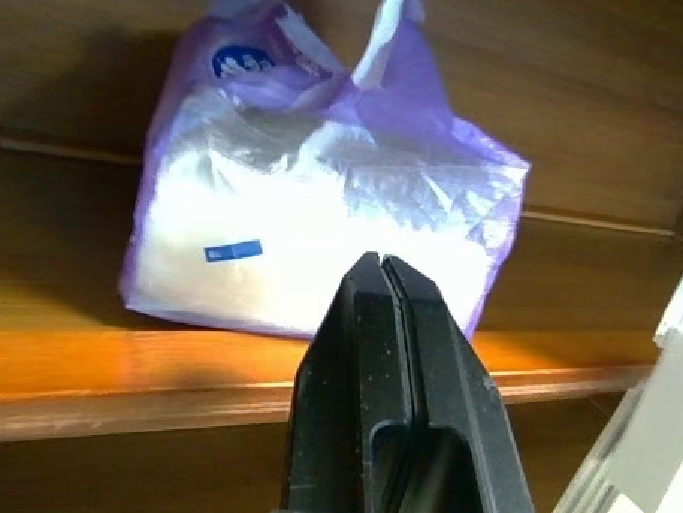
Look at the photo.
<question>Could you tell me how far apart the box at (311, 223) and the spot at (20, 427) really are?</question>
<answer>around 3.3 inches</answer>
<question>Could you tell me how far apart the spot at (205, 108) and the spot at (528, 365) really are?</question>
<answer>around 5.5 inches</answer>
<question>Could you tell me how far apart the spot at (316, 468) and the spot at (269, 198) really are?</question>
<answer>around 3.8 inches</answer>
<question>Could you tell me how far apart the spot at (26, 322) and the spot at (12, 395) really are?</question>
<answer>around 1.1 inches</answer>
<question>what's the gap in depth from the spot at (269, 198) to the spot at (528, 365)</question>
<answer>around 2.2 inches</answer>
